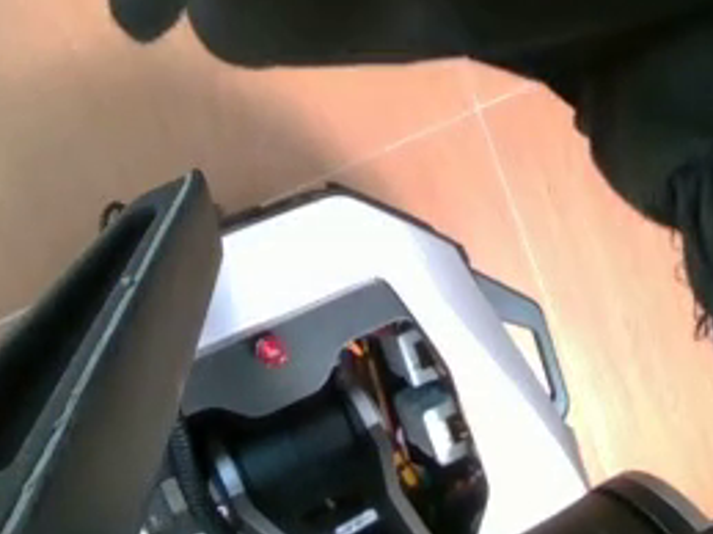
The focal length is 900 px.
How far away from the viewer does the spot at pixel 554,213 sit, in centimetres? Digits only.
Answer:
125.5
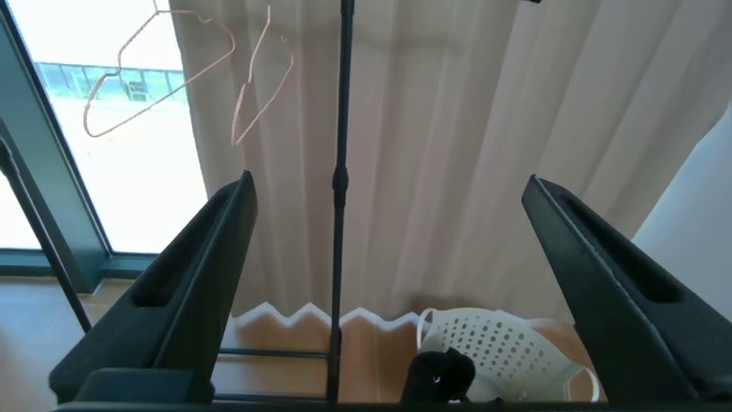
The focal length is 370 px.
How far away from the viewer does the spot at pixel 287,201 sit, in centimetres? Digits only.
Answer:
110.6
